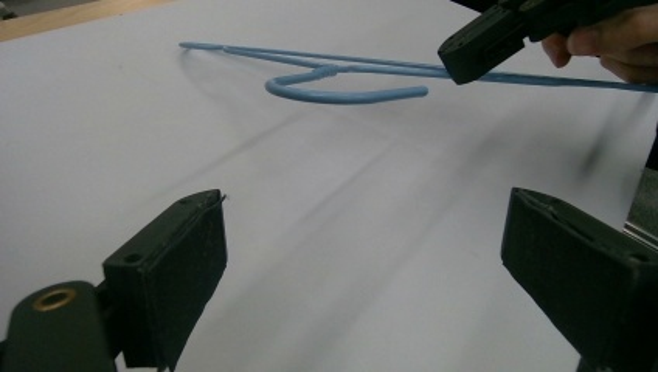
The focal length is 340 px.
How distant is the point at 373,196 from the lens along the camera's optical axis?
9.41 inches

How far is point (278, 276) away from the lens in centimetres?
19.3

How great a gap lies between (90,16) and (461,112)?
427 mm

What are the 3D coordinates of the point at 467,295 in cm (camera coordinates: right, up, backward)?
(8.2, -6.4, -19.8)

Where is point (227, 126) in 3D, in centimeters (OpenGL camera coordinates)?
(-8.2, 4.8, -27.0)

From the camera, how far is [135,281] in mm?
60

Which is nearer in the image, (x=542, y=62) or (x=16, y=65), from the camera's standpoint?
(x=16, y=65)

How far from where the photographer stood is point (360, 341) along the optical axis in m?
0.175

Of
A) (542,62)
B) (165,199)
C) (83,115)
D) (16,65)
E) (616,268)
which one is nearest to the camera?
(616,268)

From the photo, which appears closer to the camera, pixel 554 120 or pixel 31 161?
pixel 31 161

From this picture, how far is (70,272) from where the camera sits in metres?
0.182

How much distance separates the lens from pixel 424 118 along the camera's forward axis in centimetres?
30.4

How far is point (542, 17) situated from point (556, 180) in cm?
14.6

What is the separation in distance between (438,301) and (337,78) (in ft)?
0.747

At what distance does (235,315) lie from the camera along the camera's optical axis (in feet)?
0.579

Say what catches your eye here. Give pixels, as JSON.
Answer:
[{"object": "hook", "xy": [342, 98]}]

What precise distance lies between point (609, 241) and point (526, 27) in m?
0.156

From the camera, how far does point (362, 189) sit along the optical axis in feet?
0.793
